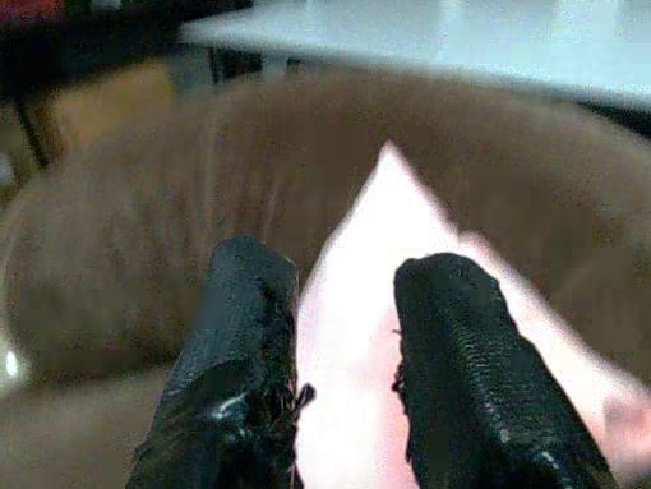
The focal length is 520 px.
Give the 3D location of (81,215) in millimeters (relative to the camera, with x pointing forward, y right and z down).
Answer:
(599, -288, -35)

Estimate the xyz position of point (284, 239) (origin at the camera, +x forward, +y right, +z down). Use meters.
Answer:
(0.543, -0.044, -0.006)

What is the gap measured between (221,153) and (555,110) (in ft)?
1.137

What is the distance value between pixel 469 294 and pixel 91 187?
1.993 ft

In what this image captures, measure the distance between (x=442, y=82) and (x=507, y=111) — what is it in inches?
3.21

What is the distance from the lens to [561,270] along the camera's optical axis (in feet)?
1.123

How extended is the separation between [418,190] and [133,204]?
0.345 metres

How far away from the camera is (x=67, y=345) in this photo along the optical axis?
628mm

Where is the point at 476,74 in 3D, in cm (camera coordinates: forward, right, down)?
(51.8, 15.1, -17.0)

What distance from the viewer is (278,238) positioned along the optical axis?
546 millimetres

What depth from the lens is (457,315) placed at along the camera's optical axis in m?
0.072

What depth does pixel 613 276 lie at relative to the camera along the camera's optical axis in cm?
31.6

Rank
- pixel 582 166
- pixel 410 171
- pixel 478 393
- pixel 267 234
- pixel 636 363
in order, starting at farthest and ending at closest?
1. pixel 267 234
2. pixel 410 171
3. pixel 582 166
4. pixel 636 363
5. pixel 478 393

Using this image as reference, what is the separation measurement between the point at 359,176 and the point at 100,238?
12.81 inches

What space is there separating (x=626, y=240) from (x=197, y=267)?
444mm

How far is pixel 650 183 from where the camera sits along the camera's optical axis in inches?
13.68

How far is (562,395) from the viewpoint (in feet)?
0.207

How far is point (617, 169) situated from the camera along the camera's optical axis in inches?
14.23

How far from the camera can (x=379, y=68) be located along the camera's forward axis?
0.544 meters

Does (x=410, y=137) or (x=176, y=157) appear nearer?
(x=410, y=137)

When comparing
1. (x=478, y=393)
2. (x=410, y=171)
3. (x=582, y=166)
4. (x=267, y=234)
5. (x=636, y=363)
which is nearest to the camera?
(x=478, y=393)

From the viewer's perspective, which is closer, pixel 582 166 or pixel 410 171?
pixel 582 166

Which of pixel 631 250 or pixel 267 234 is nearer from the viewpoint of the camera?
pixel 631 250
